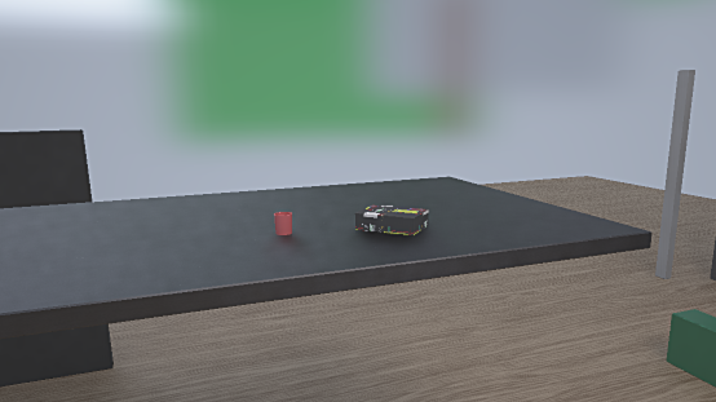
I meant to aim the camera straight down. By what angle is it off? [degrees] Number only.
79
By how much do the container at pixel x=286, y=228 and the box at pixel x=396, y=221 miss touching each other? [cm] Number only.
10.8
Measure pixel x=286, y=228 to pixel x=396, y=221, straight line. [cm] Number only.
18.5
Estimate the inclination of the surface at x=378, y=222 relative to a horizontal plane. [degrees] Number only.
90
